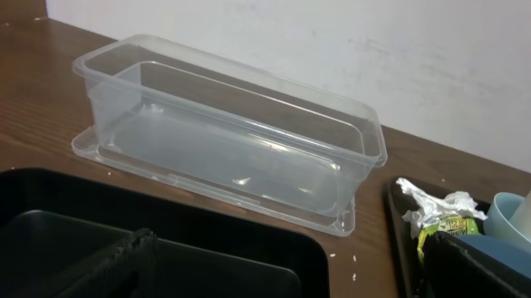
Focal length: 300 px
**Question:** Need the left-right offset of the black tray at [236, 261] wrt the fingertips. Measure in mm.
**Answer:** left 49 mm

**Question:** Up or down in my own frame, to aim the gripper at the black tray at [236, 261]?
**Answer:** down

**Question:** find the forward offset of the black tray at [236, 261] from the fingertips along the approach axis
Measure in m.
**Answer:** 0.12 m

